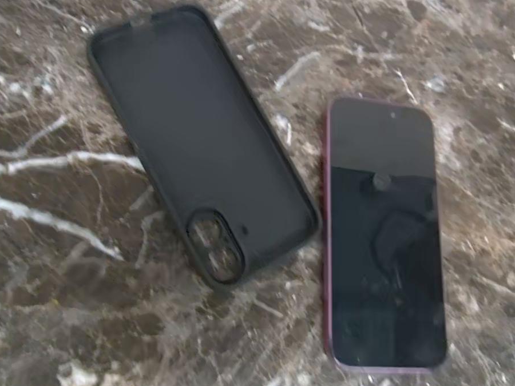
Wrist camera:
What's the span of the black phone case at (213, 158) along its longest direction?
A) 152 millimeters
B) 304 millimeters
A
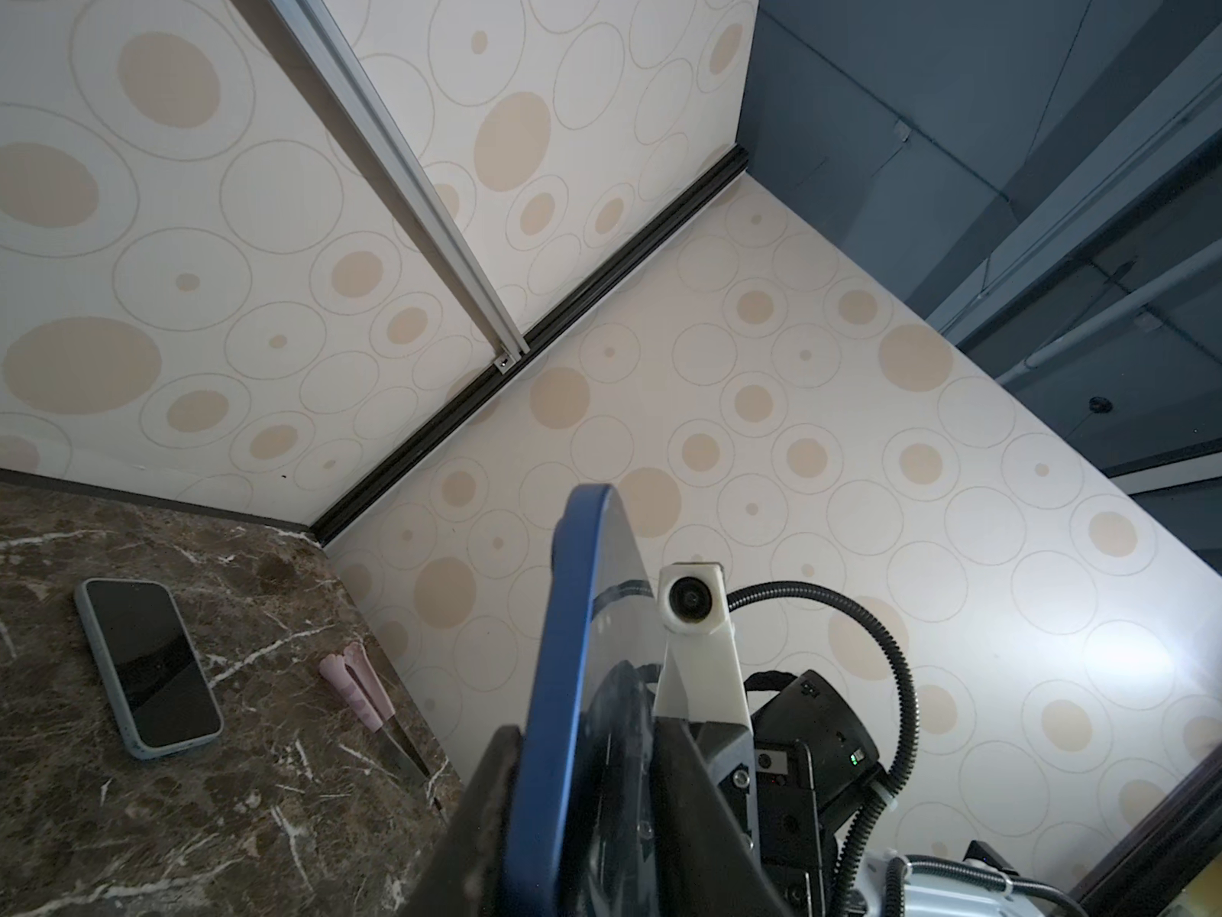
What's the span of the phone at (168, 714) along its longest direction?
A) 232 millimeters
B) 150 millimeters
B
